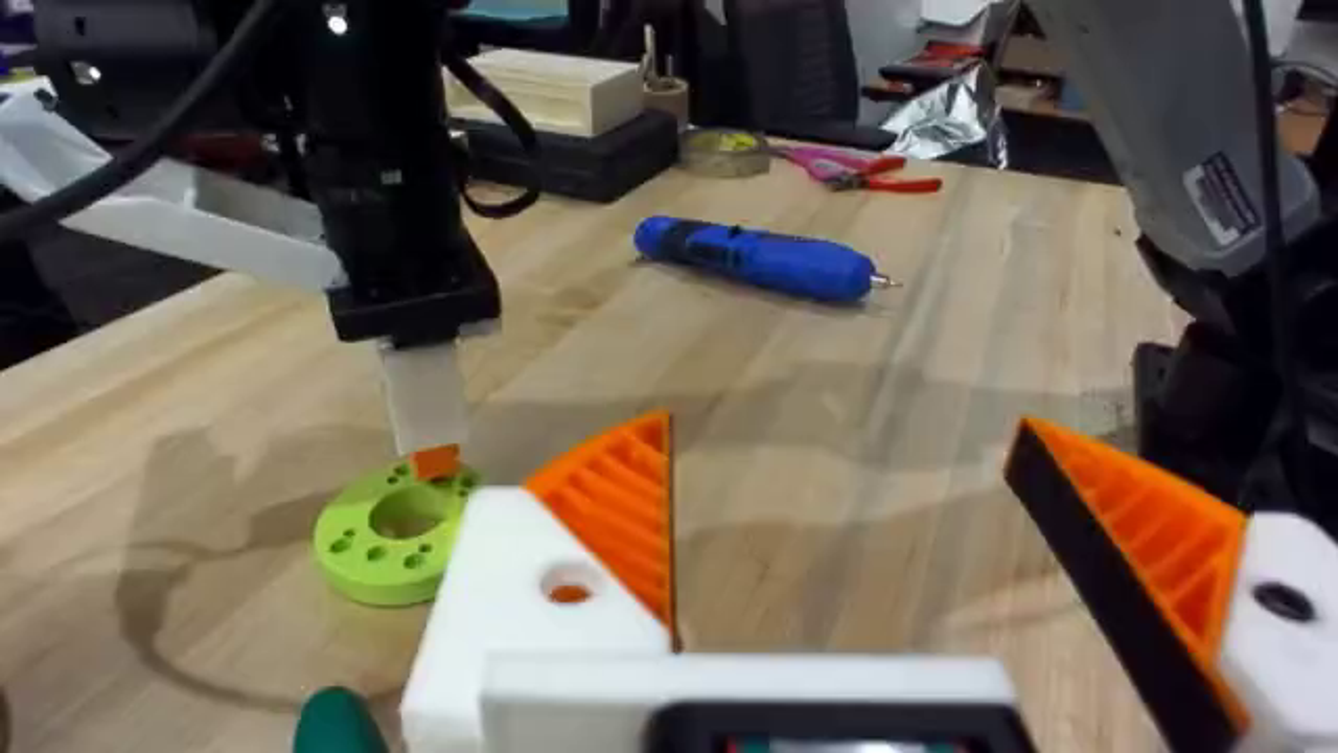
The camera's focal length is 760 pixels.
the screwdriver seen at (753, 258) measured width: 4.7 centimetres
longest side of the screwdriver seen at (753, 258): 21.6 centimetres
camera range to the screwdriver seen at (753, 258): 60.9 centimetres
